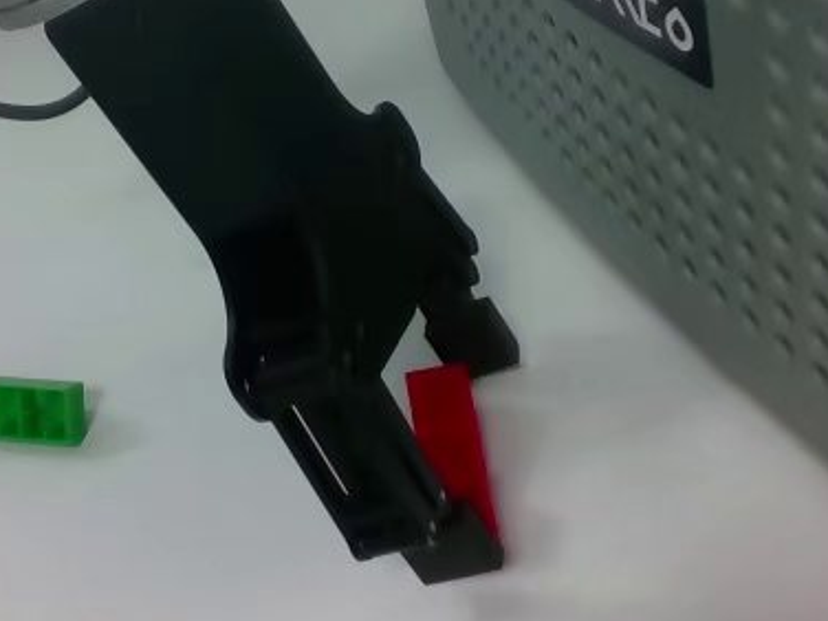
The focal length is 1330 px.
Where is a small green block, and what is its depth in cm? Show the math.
Pixel: (9, 410)
Edge pixels: (26, 444), (30, 382)
Span in the image = sqrt((30 - 26)**2 + (444 - 382)**2) = 62 px
Actual span ~ 1.7 cm
Distance from the camera = focal length * actual span / span in the image = 1330 * 1.7 / 62 = 36.5 cm
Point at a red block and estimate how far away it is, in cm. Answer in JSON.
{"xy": [441, 390], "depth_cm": 33.1}
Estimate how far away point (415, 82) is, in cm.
44.8
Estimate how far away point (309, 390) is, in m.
0.26
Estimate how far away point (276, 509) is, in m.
0.33
